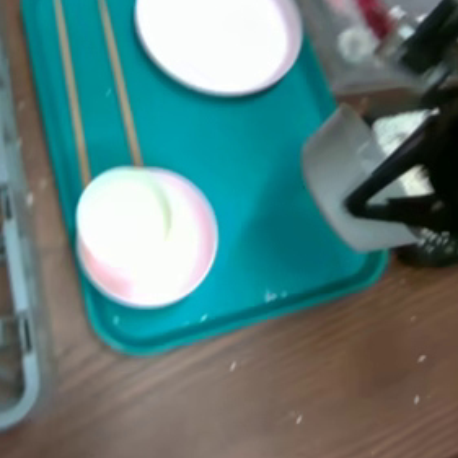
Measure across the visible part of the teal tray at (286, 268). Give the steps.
True size ≈ 30.8 cm
Opposite edges: (54, 175), (328, 91)
Size in the image = √((328 - 54)² + (175 - 91)²) = 287 px
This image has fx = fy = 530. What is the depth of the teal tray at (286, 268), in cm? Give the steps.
Distance = focal length × true size / size in the image = 530 × 30.8 / 287 = 56.9 cm
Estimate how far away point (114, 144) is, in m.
0.527
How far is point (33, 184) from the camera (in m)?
0.499
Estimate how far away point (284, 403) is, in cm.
48.0
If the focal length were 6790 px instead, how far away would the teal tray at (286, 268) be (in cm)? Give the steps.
Distance = focal length × true size / size in the image = 6790 × 30.8 / 287 = 728.7 cm
